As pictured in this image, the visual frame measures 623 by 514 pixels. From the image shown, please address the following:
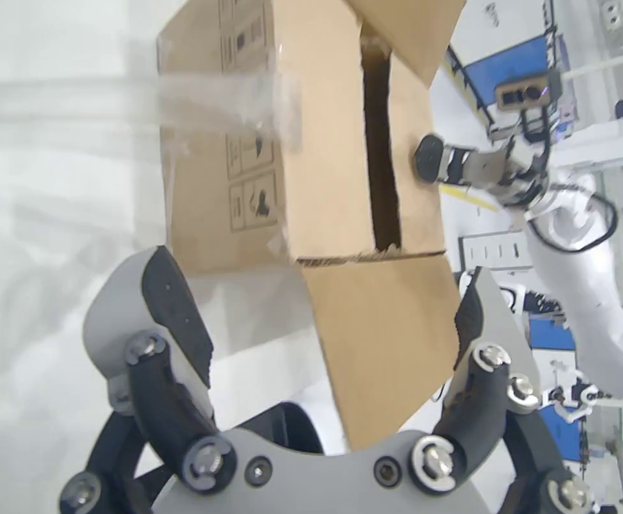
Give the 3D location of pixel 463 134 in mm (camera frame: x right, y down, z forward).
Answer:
(1916, -1549, 3744)

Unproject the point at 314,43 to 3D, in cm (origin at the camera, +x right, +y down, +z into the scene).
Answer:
(0.2, -15.8, 22.2)

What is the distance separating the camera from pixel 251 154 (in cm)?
20.3

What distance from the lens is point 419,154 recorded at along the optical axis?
1.198 ft

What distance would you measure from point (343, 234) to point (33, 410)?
0.820 ft

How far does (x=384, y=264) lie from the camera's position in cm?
26.7

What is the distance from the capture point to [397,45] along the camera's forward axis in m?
0.330

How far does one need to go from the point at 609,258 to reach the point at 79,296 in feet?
2.065

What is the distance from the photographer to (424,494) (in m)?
0.055

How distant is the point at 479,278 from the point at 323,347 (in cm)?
9.7

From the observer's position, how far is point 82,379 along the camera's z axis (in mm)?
231

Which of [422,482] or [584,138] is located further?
[584,138]

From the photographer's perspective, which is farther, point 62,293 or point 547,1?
point 547,1

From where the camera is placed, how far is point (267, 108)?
19.1 cm

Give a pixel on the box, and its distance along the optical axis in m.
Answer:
(318, 109), 0.222 m

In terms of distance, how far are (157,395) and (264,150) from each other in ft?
0.521

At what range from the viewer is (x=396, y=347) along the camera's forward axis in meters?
0.234

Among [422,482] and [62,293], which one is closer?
[422,482]
